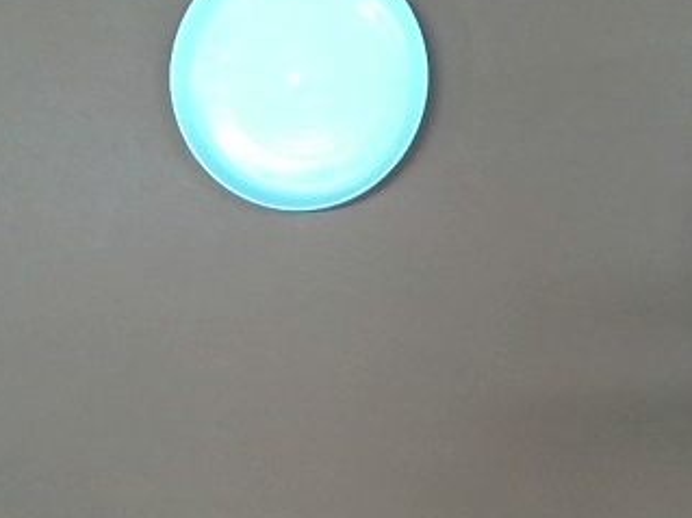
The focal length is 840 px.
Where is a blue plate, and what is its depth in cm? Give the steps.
Position in the image: (298, 55)
Edges: (170, 76), (428, 76)
Span in the image = 428 - 170 = 258 px
Real span: about 18.6 cm
Depth = focal length * real span / span in the image = 840 * 18.6 / 258 = 60.6 cm
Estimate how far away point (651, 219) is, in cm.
60.8
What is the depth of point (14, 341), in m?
0.661
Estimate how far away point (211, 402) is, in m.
0.655
